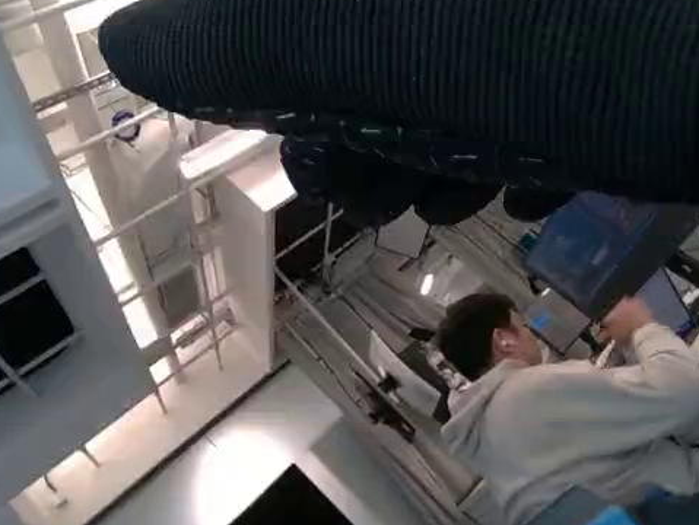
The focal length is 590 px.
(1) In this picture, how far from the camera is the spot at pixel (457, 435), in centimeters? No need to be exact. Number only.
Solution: 118
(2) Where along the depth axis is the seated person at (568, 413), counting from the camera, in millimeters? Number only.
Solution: 1057
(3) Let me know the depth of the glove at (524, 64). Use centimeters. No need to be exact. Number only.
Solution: 6
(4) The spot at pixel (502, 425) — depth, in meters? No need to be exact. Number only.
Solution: 1.11
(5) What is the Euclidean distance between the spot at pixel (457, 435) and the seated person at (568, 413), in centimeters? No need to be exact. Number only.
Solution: 23
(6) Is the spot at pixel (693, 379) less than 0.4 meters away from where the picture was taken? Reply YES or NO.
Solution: NO
